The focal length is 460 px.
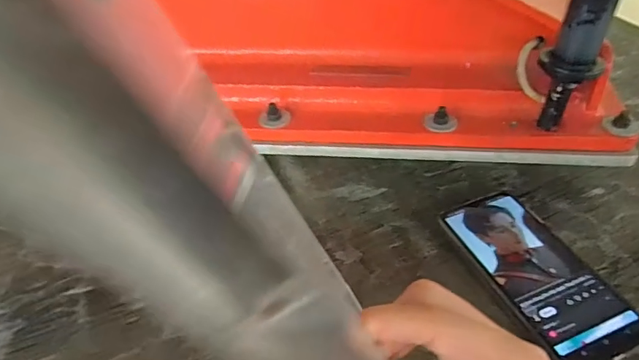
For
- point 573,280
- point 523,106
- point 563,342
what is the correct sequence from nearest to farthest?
point 563,342 → point 573,280 → point 523,106

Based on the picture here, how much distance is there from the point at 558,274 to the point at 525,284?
27mm

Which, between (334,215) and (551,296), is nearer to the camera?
(551,296)

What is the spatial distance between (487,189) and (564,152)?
7.4cm

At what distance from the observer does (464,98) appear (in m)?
0.41

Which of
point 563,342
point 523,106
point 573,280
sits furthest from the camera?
point 523,106

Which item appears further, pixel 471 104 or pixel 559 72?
pixel 471 104

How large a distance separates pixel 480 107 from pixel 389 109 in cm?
8.0

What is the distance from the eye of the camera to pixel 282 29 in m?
0.46

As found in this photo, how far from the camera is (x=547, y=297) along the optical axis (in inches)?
12.58

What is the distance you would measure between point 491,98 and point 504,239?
12.6 cm

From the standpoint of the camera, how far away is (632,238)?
14.53 inches

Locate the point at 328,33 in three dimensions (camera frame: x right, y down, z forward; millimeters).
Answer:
(10, -144, 459)

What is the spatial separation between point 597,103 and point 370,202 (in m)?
0.21

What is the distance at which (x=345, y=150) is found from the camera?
40.7 centimetres

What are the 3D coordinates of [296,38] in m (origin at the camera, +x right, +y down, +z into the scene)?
(-0.022, -0.141, 0.464)

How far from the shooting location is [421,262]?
0.37 meters

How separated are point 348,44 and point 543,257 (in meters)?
0.27

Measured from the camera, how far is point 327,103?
0.43m

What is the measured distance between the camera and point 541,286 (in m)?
0.33

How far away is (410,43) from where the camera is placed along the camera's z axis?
0.45m

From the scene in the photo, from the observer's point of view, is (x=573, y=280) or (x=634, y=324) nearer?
(x=634, y=324)

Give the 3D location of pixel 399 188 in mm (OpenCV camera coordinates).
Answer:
(78, 9, 436)
